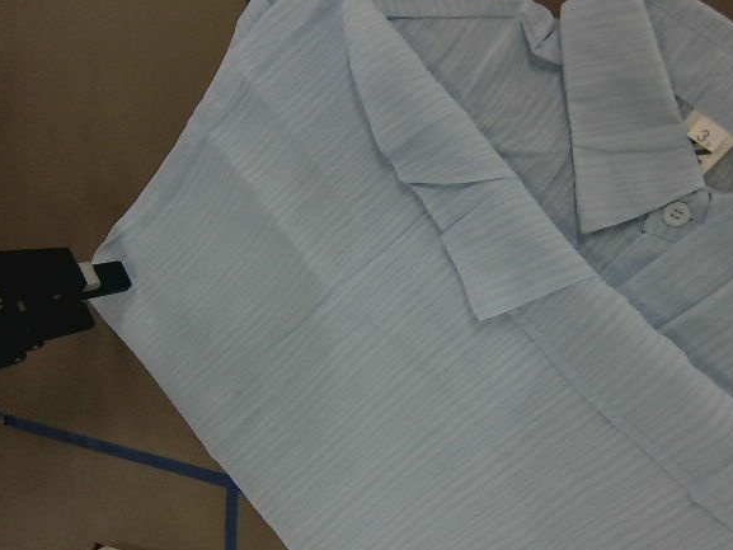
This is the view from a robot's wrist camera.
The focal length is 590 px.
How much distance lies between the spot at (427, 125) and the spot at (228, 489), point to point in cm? roughly 29 cm
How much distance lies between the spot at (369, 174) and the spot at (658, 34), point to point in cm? roughly 17 cm
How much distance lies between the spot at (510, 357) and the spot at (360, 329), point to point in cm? roughly 9 cm
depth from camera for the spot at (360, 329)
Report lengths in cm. I'd say 37 cm.
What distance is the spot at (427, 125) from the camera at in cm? Depth: 34 cm.
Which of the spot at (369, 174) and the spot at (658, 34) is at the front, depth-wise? That's the spot at (658, 34).
